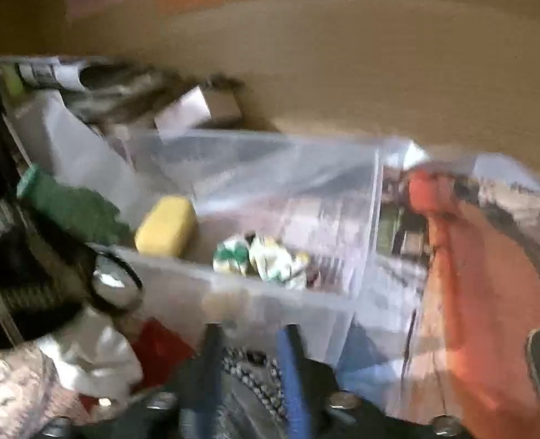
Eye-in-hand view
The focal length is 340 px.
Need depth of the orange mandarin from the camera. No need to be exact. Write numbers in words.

Can't see any orange mandarin.

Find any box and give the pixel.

(269, 296)

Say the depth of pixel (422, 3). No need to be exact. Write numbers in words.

Two hundred fifty-six millimetres.

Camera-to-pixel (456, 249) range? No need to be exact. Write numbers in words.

Two hundred sixty-one millimetres.

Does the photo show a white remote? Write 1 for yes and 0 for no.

0

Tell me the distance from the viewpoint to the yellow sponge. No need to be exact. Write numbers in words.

Two hundred fifty-eight millimetres.

